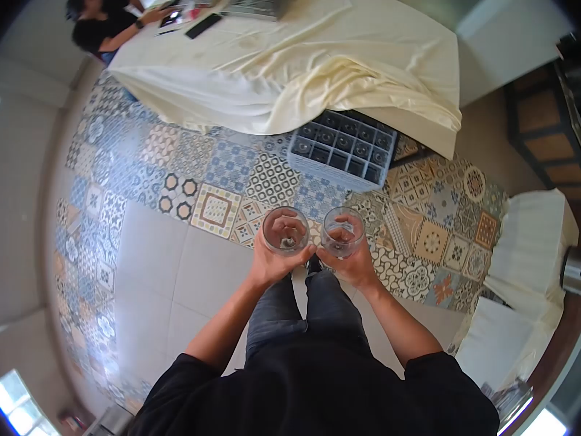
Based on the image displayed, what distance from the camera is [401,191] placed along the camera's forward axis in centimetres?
137.7

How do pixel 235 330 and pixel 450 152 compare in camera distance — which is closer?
pixel 235 330

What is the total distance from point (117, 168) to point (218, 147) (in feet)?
3.103

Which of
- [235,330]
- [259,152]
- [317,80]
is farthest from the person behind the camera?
[259,152]

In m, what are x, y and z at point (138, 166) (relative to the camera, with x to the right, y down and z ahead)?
(-1.174, -0.403, 1.408)

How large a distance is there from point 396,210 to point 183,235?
145.4cm

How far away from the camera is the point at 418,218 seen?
4.547ft

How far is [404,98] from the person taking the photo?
621 mm

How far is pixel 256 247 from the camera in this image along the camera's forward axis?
41.3cm

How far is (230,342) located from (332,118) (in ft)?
3.447

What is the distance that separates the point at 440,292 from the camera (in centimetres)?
139.8

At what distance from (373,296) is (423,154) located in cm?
73.1

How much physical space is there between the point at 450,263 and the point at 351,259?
1548 mm

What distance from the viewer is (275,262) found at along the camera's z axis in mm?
391

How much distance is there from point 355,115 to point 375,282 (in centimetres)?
90.7

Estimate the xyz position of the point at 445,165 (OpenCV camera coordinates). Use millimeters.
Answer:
(1190, -415, 1389)

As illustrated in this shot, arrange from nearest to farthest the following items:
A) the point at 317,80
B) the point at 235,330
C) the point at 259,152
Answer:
the point at 235,330 < the point at 317,80 < the point at 259,152

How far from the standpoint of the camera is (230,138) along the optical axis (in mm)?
1364

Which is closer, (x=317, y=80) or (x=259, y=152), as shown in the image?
(x=317, y=80)

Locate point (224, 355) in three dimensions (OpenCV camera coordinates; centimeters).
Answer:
(-13.9, 28.8, 39.0)

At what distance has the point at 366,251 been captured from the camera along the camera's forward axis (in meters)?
0.419

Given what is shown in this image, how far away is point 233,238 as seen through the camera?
1.411 metres

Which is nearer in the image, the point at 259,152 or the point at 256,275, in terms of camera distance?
the point at 256,275
